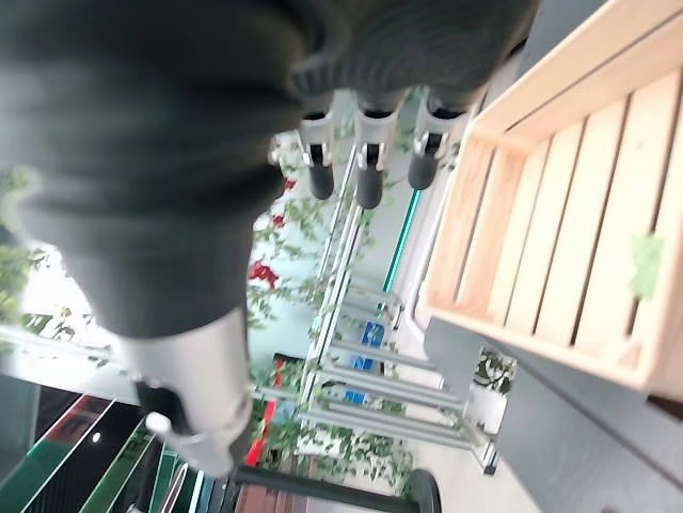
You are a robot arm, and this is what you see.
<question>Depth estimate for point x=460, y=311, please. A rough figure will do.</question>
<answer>0.55 m.</answer>
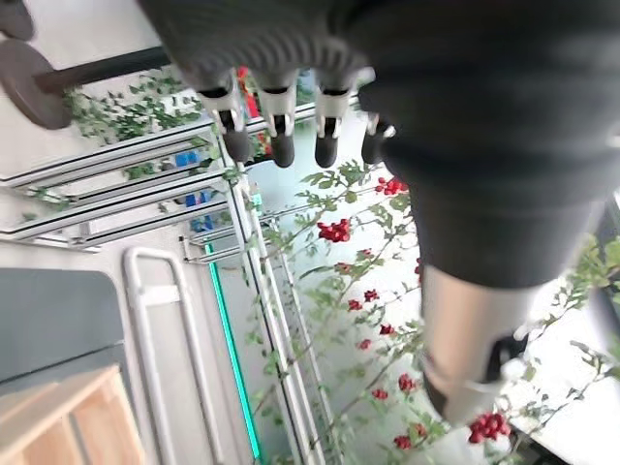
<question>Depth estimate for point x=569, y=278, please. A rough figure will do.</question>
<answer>0.82 m.</answer>
